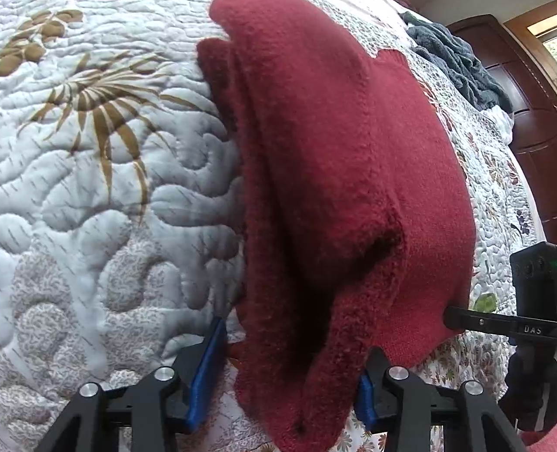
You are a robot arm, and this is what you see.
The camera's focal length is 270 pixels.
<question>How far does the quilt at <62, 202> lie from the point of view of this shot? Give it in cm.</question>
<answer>8.2 centimeters</answer>
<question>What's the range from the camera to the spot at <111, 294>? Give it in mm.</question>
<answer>84 millimeters</answer>
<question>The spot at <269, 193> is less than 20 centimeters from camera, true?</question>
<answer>Yes</answer>
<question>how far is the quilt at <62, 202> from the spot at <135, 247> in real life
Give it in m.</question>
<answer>0.038 meters</answer>
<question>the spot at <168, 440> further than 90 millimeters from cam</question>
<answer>No</answer>
